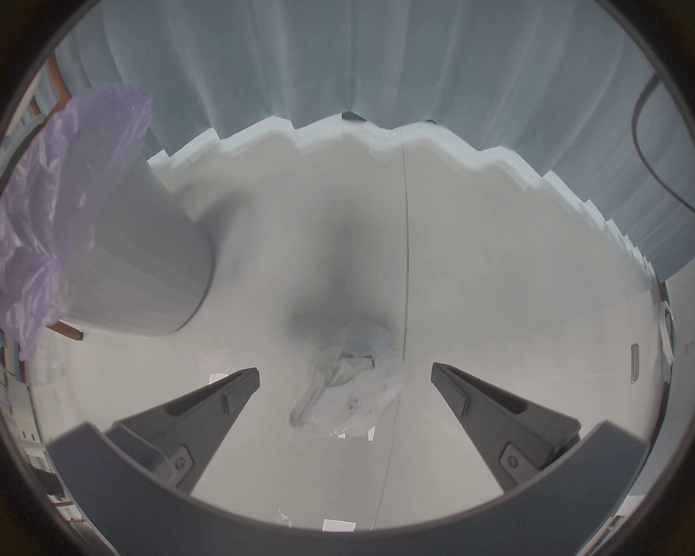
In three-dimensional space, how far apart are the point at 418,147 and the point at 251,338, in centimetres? The distance is about 46.6 centimetres.
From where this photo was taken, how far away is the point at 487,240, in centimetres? Its depth is about 24.6 centimetres.
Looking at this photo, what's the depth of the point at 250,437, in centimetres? Approximately 15.1 centimetres.
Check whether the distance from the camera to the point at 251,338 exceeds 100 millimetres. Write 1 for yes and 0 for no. 1
